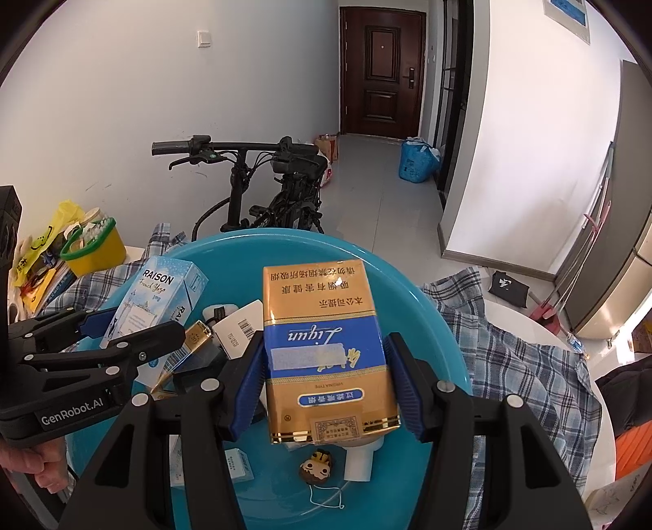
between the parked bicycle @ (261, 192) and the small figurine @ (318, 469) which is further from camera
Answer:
parked bicycle
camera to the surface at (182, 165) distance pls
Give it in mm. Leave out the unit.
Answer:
881
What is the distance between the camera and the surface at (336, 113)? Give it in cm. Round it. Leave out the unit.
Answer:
312
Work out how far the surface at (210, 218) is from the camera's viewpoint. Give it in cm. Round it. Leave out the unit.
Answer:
118
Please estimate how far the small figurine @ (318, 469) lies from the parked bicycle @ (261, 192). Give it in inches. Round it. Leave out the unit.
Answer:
68
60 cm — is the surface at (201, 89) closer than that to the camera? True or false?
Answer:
False
